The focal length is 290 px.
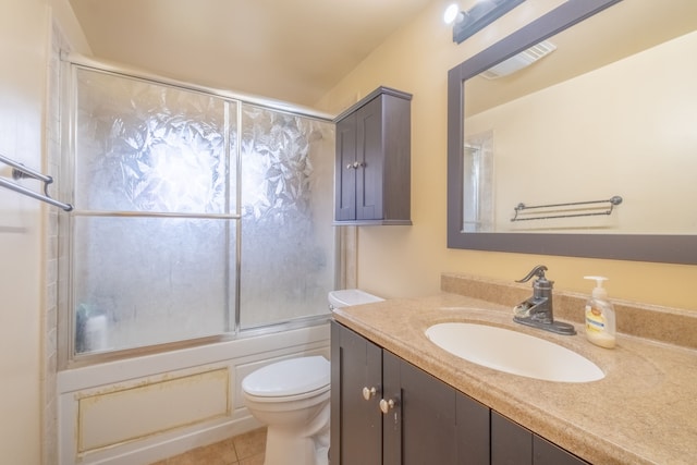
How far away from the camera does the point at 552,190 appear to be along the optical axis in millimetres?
953

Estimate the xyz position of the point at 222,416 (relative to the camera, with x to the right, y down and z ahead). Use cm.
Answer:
(-72, 105, 165)

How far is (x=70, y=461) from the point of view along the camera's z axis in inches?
52.7

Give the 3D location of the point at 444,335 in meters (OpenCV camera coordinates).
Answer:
(0.30, 0.32, 0.90)

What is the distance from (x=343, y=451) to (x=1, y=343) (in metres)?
1.07

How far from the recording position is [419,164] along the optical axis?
1.44m

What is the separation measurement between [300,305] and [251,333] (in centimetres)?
36

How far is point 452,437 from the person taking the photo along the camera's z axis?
0.57 m

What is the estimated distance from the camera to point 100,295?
1429mm

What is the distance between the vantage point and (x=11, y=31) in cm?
89

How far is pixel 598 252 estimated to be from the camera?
0.82 m

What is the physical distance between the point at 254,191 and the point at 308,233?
0.45 meters

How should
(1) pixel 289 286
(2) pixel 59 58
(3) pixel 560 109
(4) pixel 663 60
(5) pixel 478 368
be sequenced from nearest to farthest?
(5) pixel 478 368 < (4) pixel 663 60 < (3) pixel 560 109 < (2) pixel 59 58 < (1) pixel 289 286

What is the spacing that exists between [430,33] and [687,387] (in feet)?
5.02

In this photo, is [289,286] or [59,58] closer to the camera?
[59,58]

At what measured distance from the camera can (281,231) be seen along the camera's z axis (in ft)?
6.25

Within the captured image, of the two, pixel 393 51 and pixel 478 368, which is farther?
pixel 393 51

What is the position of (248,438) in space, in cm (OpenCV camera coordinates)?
(-57, 118, 167)

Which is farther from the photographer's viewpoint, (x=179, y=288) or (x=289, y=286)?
(x=289, y=286)

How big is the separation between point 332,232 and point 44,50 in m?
1.62

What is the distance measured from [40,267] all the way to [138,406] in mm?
822

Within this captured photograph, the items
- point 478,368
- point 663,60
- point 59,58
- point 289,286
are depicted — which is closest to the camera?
point 478,368

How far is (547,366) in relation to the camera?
0.76 m
